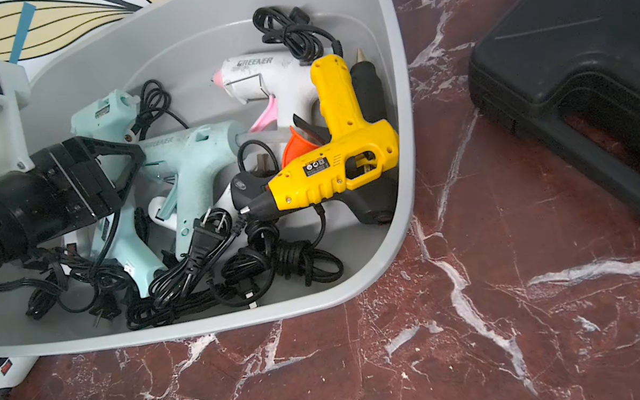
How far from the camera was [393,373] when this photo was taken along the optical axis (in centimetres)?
28.1

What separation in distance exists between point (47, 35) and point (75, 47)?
30mm

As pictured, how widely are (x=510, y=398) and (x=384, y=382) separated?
9.4cm

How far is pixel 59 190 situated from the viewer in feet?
0.992

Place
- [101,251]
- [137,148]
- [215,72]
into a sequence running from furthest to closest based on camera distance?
[215,72] > [137,148] > [101,251]

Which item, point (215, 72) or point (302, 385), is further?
point (215, 72)

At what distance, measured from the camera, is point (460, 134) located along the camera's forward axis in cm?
32.8

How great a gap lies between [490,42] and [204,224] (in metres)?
0.259

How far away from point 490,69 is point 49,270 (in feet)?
1.637

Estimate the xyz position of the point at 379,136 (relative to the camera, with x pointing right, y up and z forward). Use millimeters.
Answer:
(48, 45, 287)

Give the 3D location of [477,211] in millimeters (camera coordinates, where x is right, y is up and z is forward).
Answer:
(134, -10, 299)

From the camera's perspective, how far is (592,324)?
239 millimetres

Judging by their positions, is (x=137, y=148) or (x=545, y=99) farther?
(x=137, y=148)

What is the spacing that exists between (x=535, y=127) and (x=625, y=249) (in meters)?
0.105

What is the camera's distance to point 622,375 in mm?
223

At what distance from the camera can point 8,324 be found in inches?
15.07

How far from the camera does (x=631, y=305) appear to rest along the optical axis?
0.234 metres

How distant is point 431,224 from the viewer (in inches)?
12.23

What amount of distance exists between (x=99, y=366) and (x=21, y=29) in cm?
36.2

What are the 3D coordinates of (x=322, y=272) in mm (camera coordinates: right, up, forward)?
(3, -59, 306)

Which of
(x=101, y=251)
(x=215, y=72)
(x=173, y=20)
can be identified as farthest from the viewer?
(x=215, y=72)

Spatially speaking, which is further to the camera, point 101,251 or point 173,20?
point 173,20

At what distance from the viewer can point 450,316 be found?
278 mm
